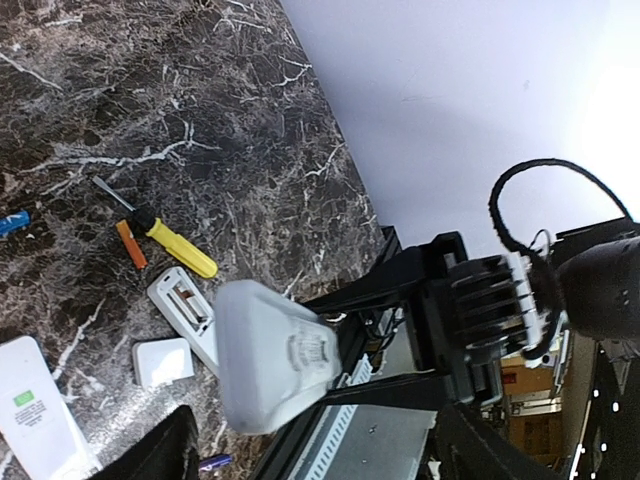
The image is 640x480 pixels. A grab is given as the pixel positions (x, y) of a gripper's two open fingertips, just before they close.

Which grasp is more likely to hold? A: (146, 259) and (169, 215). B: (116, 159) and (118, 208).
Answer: A

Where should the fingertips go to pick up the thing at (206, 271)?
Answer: [[144, 248], [161, 215]]

